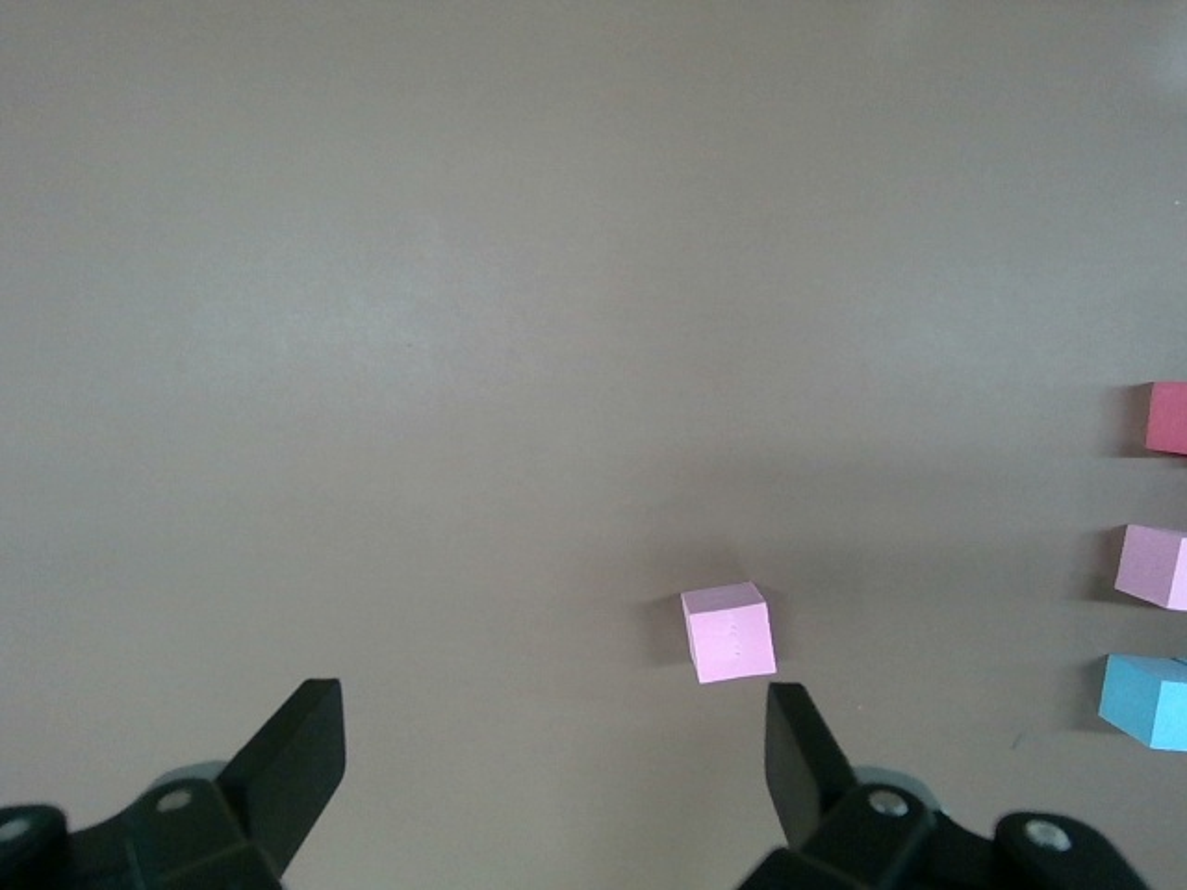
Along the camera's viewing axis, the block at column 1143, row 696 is 60.6 cm out.
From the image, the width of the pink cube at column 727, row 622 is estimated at 6.3 cm.
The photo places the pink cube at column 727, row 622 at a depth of 57.7 cm.
